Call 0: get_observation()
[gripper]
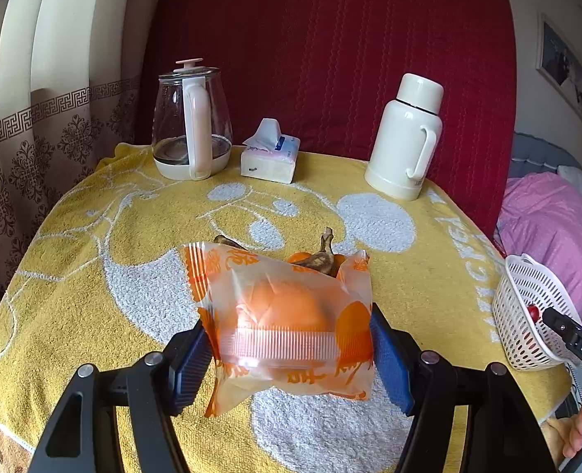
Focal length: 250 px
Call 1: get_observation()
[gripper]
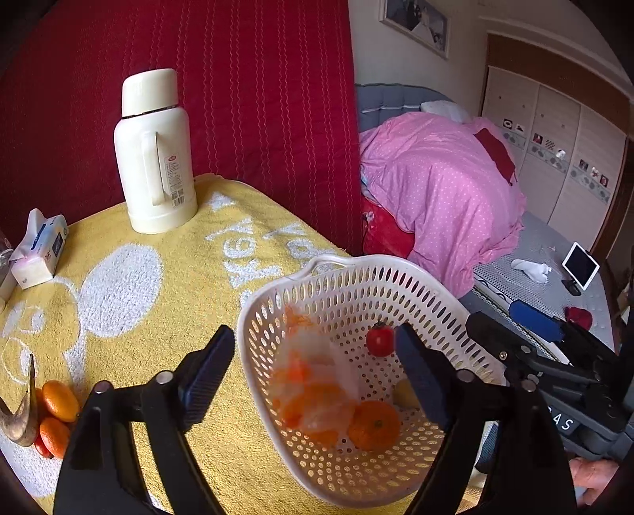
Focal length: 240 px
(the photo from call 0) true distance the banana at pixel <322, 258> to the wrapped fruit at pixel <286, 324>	14.3 centimetres.
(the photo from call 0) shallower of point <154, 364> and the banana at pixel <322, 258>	Point <154, 364>.
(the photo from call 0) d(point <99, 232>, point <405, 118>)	51.4 centimetres.
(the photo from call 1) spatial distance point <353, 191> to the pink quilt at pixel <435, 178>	41.3 centimetres.
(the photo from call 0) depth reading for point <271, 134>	46.0 centimetres.
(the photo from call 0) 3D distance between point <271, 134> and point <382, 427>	47.8 centimetres.
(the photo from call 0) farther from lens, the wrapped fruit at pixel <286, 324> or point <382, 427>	Point <382, 427>.
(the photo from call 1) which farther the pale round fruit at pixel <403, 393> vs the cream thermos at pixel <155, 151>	The cream thermos.
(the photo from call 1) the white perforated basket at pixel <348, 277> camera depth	20.3 centimetres.
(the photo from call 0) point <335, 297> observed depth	9.5 centimetres.
